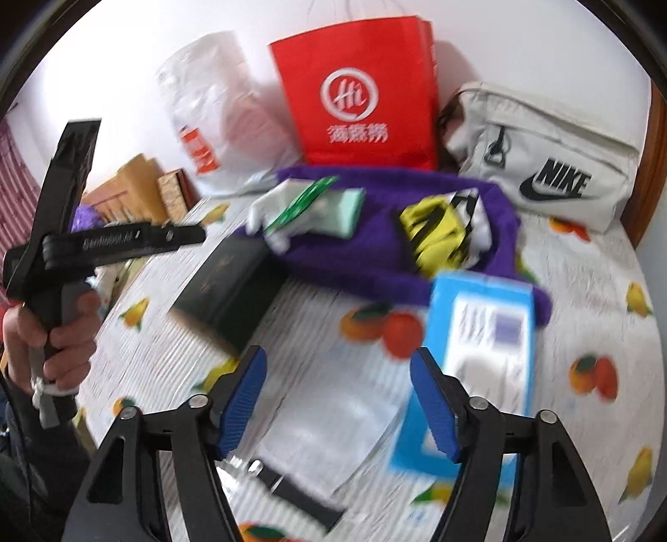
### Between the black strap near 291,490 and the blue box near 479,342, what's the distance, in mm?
Roughly 192 mm.

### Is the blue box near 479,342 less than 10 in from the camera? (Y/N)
Y

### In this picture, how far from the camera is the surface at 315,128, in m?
Somewhere near 0.385 m.

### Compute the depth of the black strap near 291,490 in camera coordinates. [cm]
15.5 cm or so.

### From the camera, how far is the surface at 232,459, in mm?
Approximately 179 mm.

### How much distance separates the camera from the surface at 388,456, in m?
I'd say 0.164 m.

